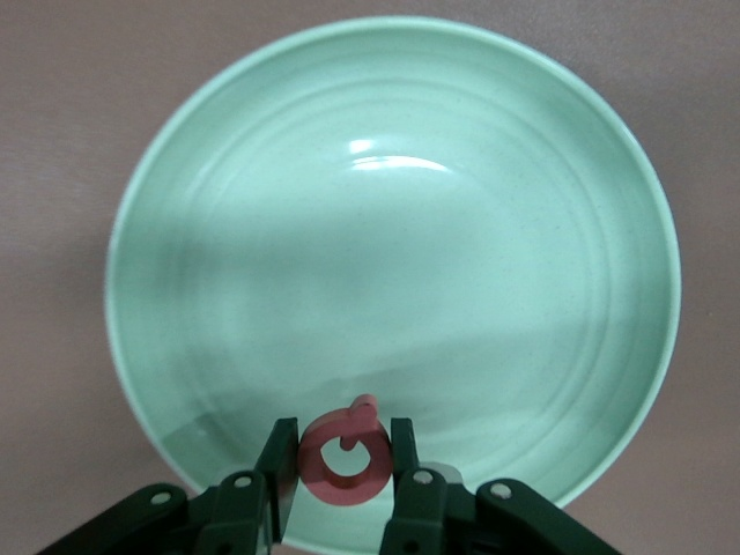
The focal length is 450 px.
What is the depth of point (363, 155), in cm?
16.2
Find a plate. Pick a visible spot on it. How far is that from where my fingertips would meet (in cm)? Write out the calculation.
Where the fingertips would meet: pixel (343, 442), depth ≈ 16.4 cm
Plate: pixel (397, 208), depth ≈ 16.6 cm
Forward = object depth − fingertip depth = 16.6 − 16.4 = 0.2 cm
Right of the fingertips ≈ 2.0 cm
Down from the fingertips ≈ -8.6 cm
Distance = √(forward² + right² + down²) = √(0.2² + 2.0² + (-8.6)²) = 8.8 cm
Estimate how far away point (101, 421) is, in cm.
19.5
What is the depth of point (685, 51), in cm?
15.5
